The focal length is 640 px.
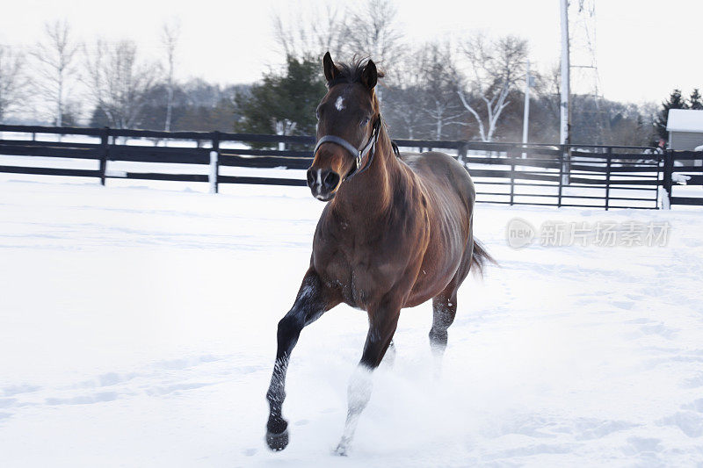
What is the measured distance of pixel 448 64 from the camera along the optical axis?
43688 millimetres

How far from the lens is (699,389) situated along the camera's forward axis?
3.87 meters

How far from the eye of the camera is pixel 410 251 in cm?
326

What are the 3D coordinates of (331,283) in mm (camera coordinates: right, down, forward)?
(-99, 247, 3199)

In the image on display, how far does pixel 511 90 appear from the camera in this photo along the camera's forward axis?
45188 mm

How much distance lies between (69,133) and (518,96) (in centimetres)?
3761

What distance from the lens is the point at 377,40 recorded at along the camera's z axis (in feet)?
116

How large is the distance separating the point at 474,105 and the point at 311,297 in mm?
43994

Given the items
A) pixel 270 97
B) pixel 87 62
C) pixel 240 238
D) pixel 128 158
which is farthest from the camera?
pixel 87 62

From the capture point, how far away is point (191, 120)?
48156mm

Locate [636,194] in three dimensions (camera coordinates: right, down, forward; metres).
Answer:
(9.59, -1.33, 21.44)

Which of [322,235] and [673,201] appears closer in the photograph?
[322,235]

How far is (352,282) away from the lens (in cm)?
312

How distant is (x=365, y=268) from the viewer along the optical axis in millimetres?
3072

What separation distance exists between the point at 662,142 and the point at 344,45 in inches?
724

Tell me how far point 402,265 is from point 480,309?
123 inches

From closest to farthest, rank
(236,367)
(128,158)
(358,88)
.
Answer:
(358,88) < (236,367) < (128,158)

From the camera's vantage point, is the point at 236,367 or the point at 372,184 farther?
the point at 236,367

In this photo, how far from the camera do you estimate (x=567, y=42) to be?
2067cm

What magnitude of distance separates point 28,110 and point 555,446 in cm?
5406

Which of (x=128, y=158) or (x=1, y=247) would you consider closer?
(x=1, y=247)

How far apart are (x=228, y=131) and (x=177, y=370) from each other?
140 feet

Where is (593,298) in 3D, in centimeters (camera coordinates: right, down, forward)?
(253, 67, 666)
